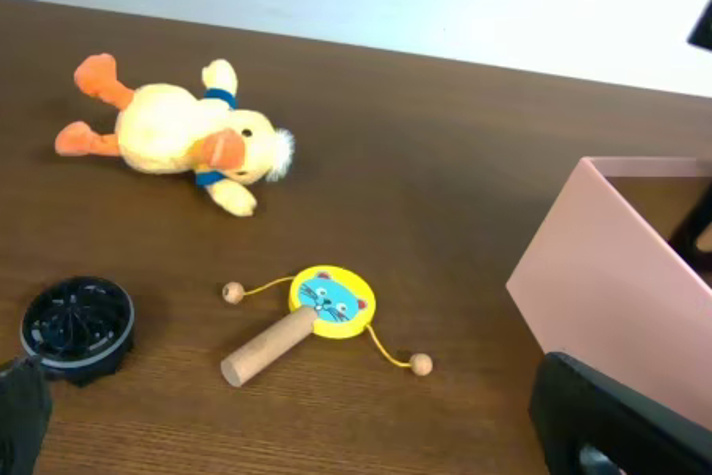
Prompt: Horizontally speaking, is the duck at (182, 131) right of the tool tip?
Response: No.

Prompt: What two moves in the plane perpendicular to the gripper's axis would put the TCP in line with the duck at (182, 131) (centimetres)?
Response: Left: 7.3 centimeters / down: 3.5 centimeters.

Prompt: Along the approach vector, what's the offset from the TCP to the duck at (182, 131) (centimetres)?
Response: About 25.2 centimeters.

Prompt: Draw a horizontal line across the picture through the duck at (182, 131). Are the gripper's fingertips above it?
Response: No.

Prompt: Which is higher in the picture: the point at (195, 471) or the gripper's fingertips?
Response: The gripper's fingertips.

